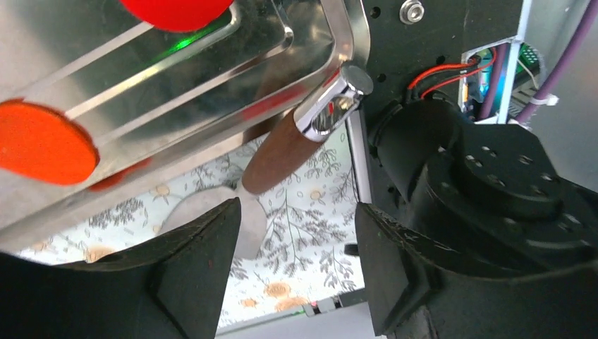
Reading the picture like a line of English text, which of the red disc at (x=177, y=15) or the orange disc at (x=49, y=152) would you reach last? the red disc
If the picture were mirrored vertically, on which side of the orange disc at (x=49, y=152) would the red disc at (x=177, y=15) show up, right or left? right
